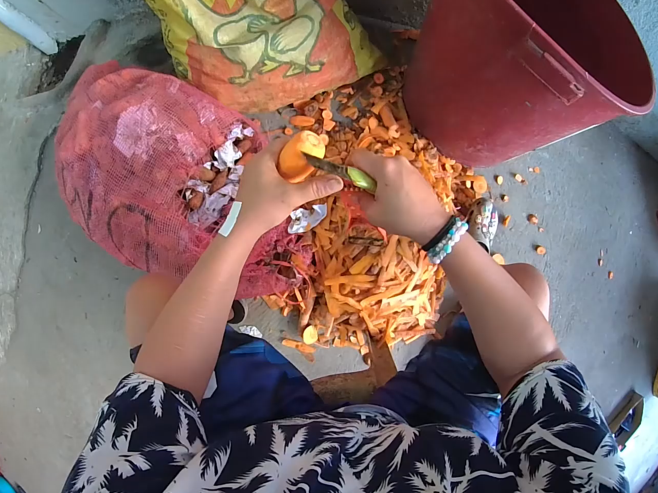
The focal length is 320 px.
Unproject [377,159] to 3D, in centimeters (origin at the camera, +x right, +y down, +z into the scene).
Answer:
(5.0, -8.7, 30.8)

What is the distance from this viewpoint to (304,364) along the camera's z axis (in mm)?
787

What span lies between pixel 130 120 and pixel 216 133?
0.210 meters

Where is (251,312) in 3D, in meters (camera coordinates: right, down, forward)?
(-0.198, 0.171, 0.784)

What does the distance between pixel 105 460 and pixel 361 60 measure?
0.854 m

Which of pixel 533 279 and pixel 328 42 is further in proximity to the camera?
pixel 328 42

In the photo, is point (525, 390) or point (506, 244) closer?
point (525, 390)

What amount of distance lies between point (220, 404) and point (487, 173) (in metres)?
0.827

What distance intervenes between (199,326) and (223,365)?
0.306 ft

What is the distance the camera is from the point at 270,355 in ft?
1.446

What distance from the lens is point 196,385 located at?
0.290 m

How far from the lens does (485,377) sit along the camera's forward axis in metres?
0.326

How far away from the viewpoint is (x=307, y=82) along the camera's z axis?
645 mm

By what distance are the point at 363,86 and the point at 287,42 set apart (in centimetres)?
30.8

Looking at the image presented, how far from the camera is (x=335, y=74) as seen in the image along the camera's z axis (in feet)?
2.162

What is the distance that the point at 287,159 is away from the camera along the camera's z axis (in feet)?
0.976

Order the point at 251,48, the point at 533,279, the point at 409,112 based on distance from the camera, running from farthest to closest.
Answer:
the point at 409,112
the point at 251,48
the point at 533,279

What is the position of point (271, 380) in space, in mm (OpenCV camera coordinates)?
(-74, 181, 396)

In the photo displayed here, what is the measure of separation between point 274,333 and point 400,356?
1.104 feet

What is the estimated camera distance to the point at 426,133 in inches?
28.96

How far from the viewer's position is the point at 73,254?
775mm

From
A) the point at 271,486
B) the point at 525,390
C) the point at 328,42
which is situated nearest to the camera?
the point at 271,486

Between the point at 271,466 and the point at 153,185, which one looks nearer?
the point at 271,466
